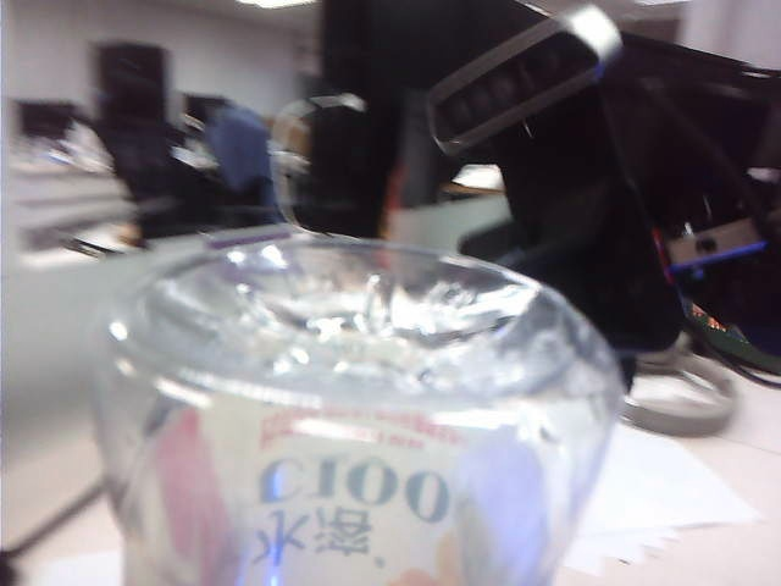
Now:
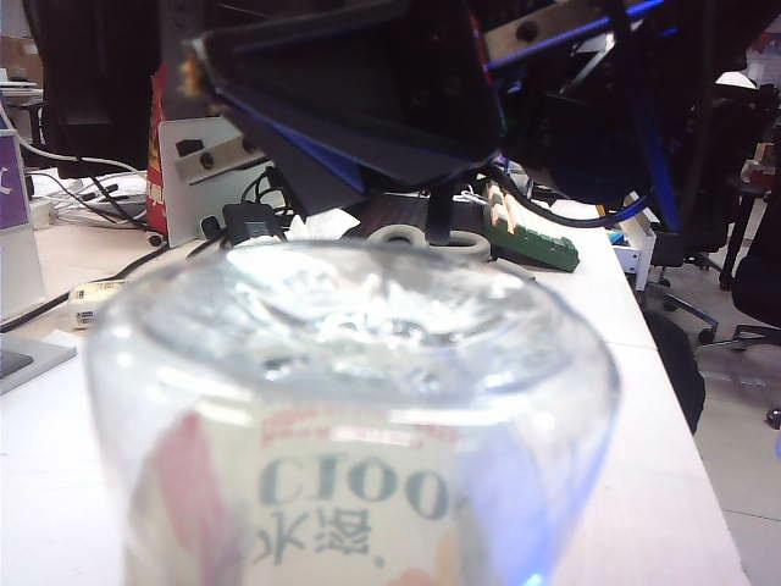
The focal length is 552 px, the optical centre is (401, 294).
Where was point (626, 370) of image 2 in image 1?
out of view
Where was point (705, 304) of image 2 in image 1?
out of view
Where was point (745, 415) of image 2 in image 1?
out of view
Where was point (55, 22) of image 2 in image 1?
[324, 131]
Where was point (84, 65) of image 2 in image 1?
[341, 164]
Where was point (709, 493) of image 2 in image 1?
out of view
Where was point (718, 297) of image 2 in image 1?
out of view
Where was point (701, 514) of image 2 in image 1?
out of view
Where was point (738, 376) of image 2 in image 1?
out of view
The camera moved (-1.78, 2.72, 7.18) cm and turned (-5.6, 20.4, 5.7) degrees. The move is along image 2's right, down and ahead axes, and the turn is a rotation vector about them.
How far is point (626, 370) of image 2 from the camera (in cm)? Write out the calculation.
Match in image 1: out of view, so can't triangulate
Depth ≈ 48.3 cm
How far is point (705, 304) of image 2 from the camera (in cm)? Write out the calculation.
Match in image 1: out of view, so can't triangulate
Depth ≈ 248.7 cm
